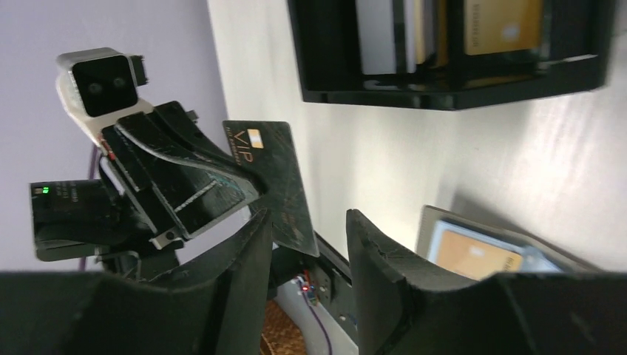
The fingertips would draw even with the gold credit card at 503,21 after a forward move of 11 centimetres.
